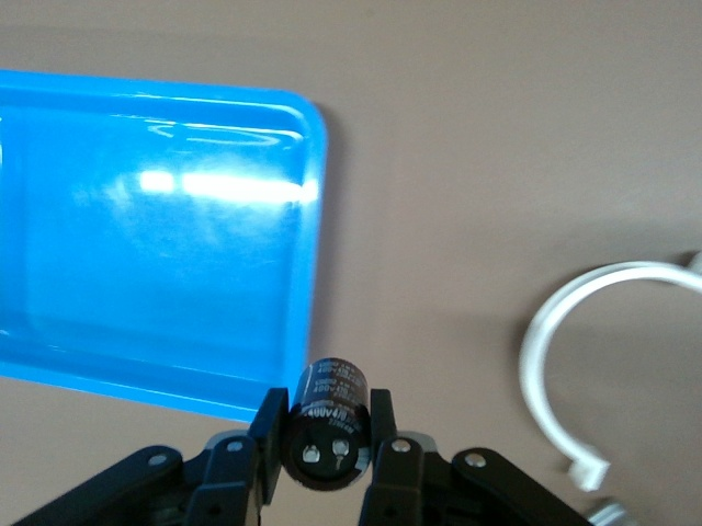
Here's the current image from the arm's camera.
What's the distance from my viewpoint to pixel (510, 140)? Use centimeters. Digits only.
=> 32.1
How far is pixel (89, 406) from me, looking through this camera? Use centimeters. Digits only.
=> 40.2
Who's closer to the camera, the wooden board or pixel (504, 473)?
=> wooden board not found
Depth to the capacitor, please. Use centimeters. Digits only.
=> 14.0
